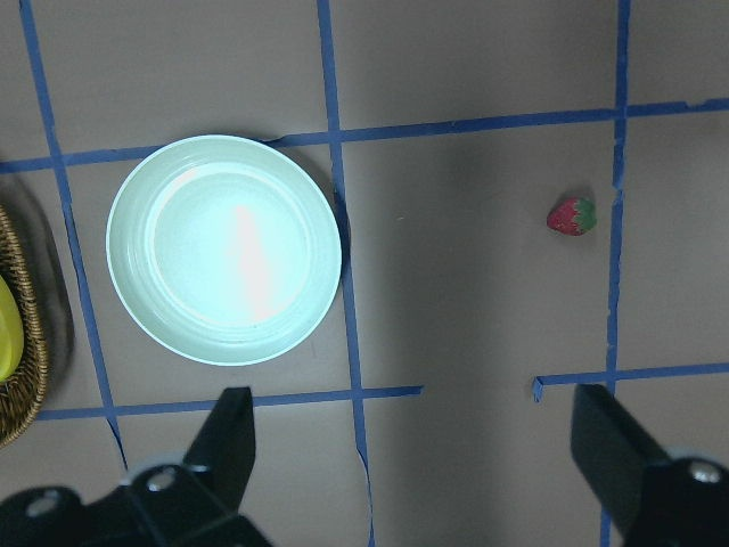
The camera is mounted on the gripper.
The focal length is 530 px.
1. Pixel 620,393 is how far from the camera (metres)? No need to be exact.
0.50 metres
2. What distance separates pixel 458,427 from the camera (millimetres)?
512 millimetres
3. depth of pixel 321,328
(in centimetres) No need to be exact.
49 centimetres
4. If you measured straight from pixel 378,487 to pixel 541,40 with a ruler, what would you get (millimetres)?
434 millimetres
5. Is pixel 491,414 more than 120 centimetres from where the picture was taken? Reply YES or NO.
NO
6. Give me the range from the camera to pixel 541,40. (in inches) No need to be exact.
17 inches
